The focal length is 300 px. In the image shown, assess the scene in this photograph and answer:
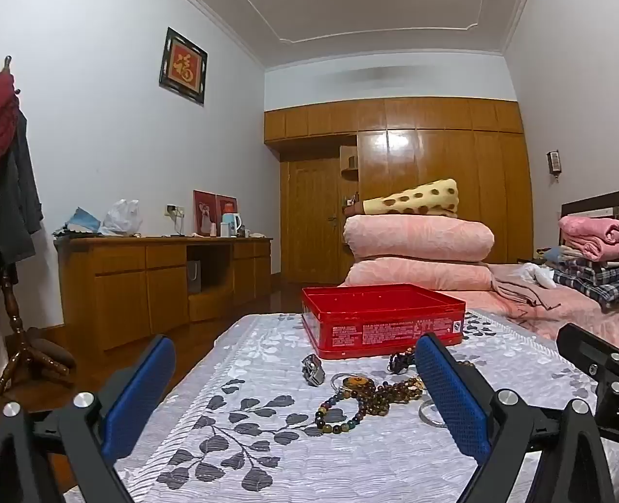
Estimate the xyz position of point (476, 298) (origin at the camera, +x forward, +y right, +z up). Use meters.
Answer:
(0.999, 0.639, -0.179)

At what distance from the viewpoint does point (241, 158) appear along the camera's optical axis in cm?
343.5

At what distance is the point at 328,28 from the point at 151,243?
3.34 m

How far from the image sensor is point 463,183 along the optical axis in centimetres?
321.4

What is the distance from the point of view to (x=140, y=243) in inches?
60.33

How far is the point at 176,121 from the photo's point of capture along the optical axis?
2335 mm

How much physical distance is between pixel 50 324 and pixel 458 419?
204.8 cm

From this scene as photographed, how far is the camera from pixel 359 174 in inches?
141.65

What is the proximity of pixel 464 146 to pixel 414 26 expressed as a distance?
1.70 m

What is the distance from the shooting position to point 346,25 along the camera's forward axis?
293.6 cm

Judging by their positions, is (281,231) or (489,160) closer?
(489,160)

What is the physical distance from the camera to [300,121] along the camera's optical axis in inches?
149.77

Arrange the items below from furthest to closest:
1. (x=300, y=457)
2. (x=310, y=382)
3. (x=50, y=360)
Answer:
1. (x=50, y=360)
2. (x=310, y=382)
3. (x=300, y=457)

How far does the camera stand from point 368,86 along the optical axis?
3550 millimetres

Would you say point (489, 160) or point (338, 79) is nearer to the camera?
point (489, 160)

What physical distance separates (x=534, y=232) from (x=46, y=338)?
15.577 feet

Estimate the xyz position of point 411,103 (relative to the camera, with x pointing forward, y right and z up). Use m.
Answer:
(3.367, 1.338, 1.909)

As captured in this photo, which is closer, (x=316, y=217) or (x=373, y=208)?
(x=373, y=208)

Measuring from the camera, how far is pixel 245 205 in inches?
140.22

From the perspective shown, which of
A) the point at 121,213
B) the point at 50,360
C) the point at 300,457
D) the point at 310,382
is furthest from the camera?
the point at 121,213

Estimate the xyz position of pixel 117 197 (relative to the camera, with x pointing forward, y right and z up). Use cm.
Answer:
(179.9, -137.1, 39.0)

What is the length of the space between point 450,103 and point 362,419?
4037 mm

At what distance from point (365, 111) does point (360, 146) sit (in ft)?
1.64
